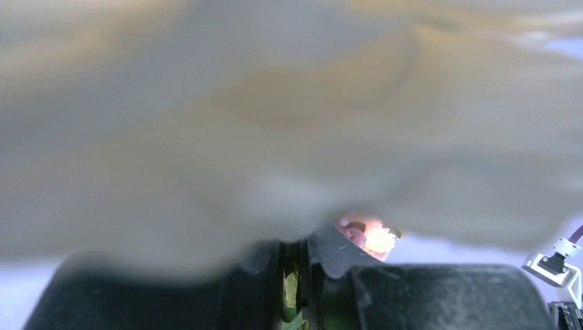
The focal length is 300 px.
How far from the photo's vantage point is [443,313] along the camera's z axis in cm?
3.1

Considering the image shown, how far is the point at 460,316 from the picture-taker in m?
0.03

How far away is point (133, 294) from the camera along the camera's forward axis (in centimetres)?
3.1

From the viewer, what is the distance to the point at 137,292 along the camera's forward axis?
3.1cm

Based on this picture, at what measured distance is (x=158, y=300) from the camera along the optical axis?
0.03 metres

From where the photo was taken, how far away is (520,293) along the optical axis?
31 mm

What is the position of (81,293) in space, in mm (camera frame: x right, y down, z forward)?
(-23, 14, 31)

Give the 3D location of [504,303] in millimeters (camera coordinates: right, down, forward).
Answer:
(22, 14, 31)

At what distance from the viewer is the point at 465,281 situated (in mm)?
32

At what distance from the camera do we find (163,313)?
0.109 ft

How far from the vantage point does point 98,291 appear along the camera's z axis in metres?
0.03

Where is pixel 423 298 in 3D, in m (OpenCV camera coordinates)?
(0.015, 0.016, 0.034)
